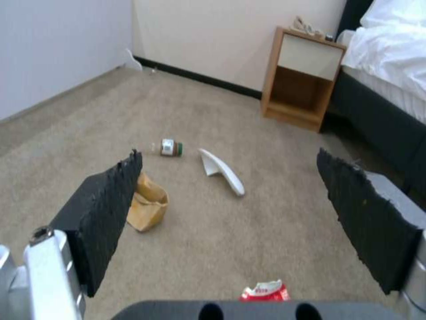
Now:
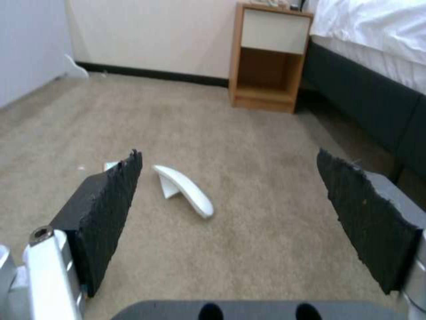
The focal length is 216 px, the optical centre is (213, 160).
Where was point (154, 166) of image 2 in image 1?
[199, 149]
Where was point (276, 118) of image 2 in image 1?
[302, 133]
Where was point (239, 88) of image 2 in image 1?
[271, 101]
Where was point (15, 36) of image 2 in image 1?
[97, 30]
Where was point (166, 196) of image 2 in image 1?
[207, 173]
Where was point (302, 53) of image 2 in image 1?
[332, 80]
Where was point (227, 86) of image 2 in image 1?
[260, 98]
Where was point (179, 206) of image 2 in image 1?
[217, 183]
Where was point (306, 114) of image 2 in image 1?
[331, 135]
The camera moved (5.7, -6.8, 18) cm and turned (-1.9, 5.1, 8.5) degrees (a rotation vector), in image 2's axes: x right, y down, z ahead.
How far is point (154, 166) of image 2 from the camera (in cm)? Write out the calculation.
Same point in image 1: (199, 149)
Lens distortion: small
Without the rotation = (199, 149) rotated by (1.9, -5.1, -8.5) degrees = (178, 145)
Parallax in x = 178 − 154 = 24 px
Pixels from centre = 178 − 213 = -35 px
Depth = (focal length × move right − pixels from centre × move ahead) / parallax = (216 × 5.7 − (-35) × 18) / 24 = (1231.2 − (-630)) / 24 = 1861.2 / 24 = 77.5 cm
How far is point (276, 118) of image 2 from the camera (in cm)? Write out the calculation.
Same point in image 1: (302, 133)
Lens distortion: small, but non-square pixels can throw off triangulation
Depth by eye ≈ 130.1 cm
